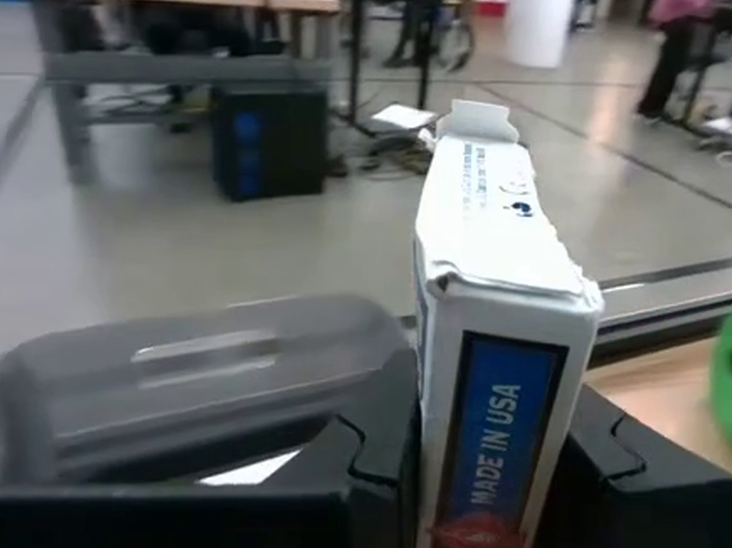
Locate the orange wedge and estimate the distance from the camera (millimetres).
no orange wedge in this image
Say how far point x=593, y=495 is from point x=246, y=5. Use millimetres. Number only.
2443
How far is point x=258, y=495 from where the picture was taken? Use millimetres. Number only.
36
